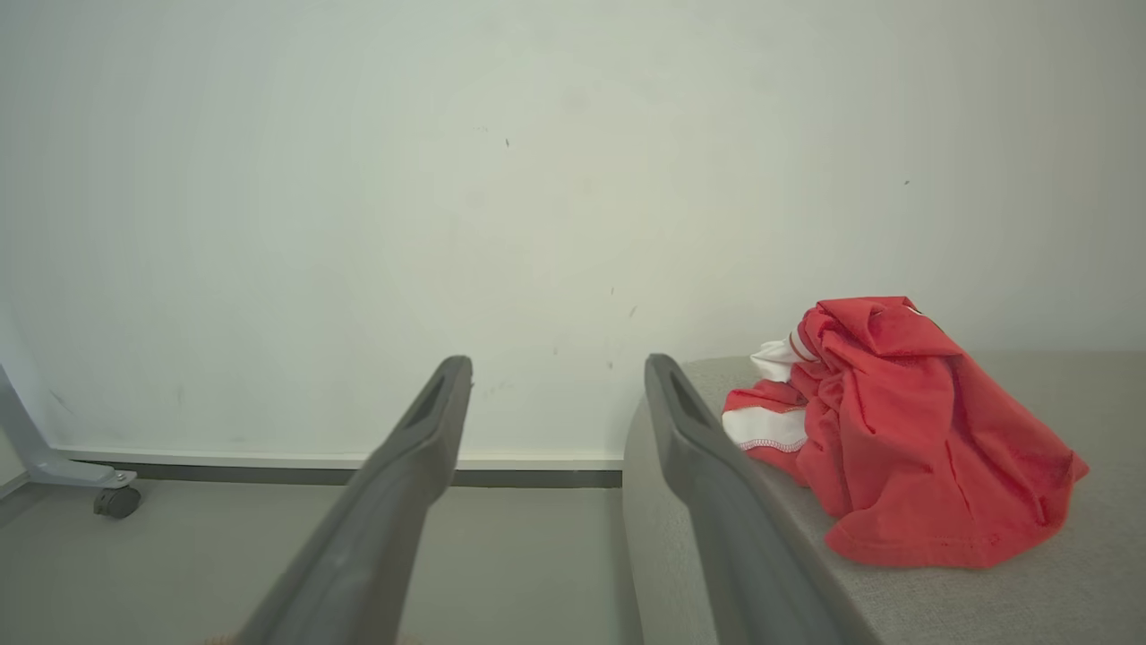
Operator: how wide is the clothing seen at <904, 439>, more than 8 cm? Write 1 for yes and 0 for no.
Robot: 1
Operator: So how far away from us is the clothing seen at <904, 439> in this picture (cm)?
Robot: 24.7
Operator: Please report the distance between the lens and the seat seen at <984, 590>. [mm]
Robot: 239
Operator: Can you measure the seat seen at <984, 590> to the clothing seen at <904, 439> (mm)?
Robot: 98
